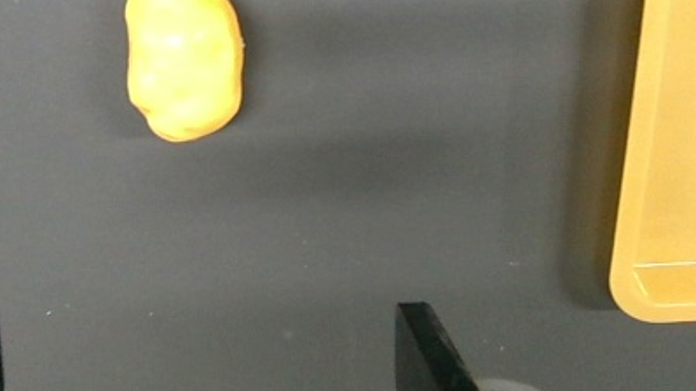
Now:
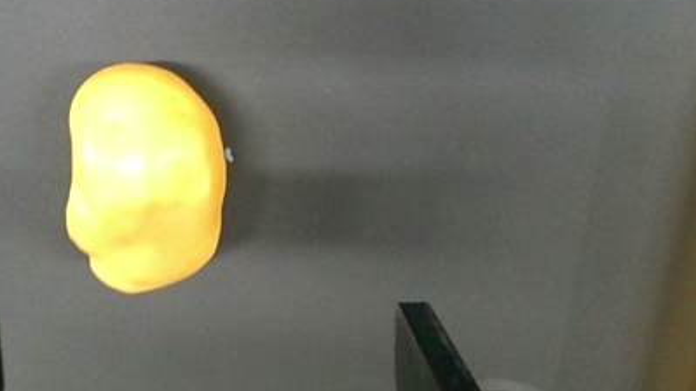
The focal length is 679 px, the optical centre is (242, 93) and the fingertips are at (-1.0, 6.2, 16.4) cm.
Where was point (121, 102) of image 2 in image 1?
out of view
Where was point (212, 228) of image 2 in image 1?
[237, 86]
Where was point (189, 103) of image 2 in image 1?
out of view
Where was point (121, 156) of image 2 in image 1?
[167, 34]
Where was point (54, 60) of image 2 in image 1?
out of view
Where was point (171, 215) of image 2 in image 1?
[208, 72]
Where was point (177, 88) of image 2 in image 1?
out of view
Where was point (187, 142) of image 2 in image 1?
[216, 19]
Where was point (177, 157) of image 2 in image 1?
[208, 31]
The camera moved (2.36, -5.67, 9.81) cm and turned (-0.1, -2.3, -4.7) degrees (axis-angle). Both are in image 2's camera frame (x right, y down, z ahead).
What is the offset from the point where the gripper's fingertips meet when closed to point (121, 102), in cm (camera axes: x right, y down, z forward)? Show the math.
Match in image 1: out of view, so can't triangulate
Depth ~ 24.7 cm
Right of the camera = (x - centre x) * depth / focal length = (121 - 242) * 24.7 / 679 = -4.4 cm
Down from the camera = (y - centre y) * depth / focal length = (102 - 93) * 24.7 / 679 = 0.3 cm
Offset = (right, down, depth) - fingertips = (-4.4, 0.3, 24.7) - (-1.0, 6.2, 16.4) = (-3.4, -5.9, 8.3) cm
Would closing now pinch that exact spot? no
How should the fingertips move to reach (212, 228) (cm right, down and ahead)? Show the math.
Match in image 1: (237, 86)
Lens distortion: small
Without the rotation = (237, 86) rotated by (0.1, 2.3, 4.7) degrees = (265, 86)
Shift in y = 86 - 228 = -142 px
Pixels from centre = 86 - 93 = -7 px
Depth = (focal length * move down - pixels from centre * move ahead) / shift = (679 * (-5.67) - (-7) * 9.81) / (-142) = (-3849.93 - (-68.67)) / (-142) = -3781.26 / (-142) = 26.6 cm
Right of the camera = (x - centre x) * depth / focal length = (212 - 242) * 26.6 / 679 = -1.2 cm
Down from the camera = (y - centre y) * depth / focal length = (228 - 93) * 26.6 / 679 = 5.3 cm
Offset = (right, down, depth) - fingertips = (-1.2, 5.3, 26.6) - (-1.0, 6.2, 16.4) = (-0.2, -0.9, 10.2) cm
Would closing now pinch that exact spot? no
